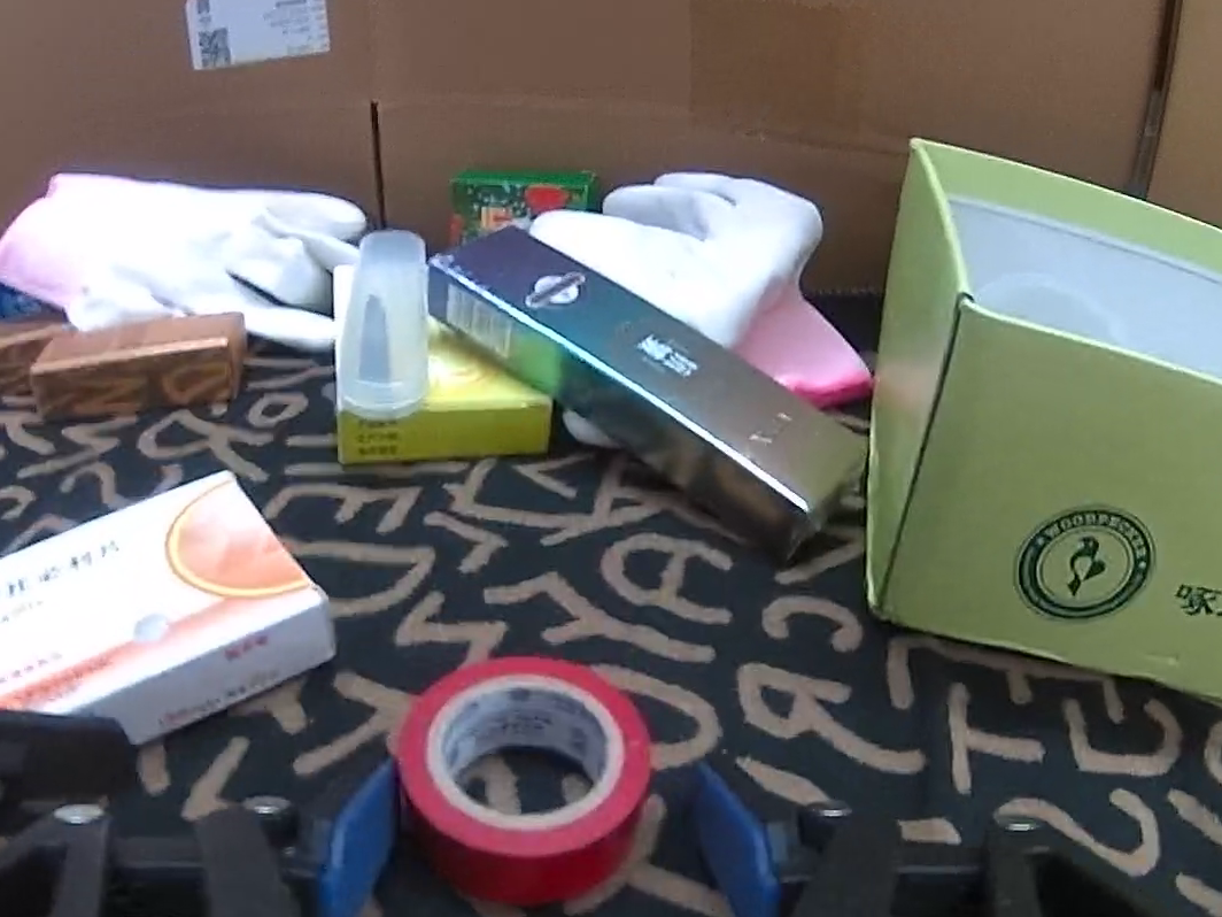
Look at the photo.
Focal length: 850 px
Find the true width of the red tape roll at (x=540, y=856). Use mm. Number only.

41

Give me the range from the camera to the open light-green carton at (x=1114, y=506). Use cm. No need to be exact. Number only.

16

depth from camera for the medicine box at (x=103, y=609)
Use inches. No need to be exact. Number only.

7

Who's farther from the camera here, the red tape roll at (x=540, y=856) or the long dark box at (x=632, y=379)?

long dark box

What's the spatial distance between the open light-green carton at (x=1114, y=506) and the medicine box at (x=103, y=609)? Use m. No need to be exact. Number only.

0.22

